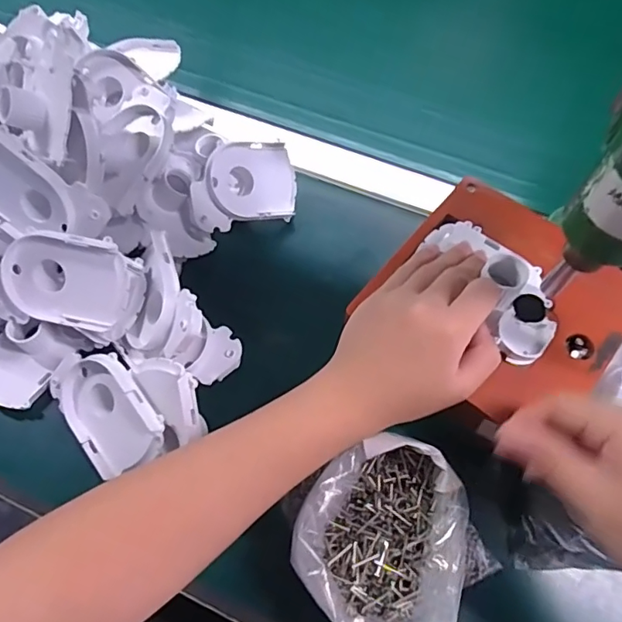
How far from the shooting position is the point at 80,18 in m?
0.478

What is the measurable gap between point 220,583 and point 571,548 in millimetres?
220

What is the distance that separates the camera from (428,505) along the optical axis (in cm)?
32.2

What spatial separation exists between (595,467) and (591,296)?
0.474 ft

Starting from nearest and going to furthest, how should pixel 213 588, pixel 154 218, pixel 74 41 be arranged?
pixel 213 588 < pixel 154 218 < pixel 74 41

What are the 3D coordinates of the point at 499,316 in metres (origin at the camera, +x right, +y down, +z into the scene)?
(0.121, 0.004, 0.335)

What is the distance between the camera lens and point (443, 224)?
37.2 cm

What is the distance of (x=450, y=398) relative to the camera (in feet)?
0.998

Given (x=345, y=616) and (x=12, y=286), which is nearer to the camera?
(x=345, y=616)

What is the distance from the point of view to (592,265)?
27.1cm

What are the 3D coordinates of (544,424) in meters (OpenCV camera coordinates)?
(0.118, 0.058, 0.265)

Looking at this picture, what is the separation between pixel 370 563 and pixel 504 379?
0.138m

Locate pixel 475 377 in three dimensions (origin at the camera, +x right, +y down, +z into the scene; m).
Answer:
(0.097, 0.039, 0.308)

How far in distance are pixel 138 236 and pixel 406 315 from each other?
219mm

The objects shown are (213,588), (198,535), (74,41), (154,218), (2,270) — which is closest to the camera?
(198,535)

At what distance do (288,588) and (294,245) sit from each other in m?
0.268

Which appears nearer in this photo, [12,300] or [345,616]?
[345,616]

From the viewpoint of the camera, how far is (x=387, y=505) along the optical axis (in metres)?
0.319

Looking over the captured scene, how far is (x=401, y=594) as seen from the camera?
298mm

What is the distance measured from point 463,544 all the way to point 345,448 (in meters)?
0.087

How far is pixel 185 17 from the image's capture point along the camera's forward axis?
66.31 inches

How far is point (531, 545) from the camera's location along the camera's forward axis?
0.339 metres

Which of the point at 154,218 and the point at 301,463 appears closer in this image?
the point at 301,463
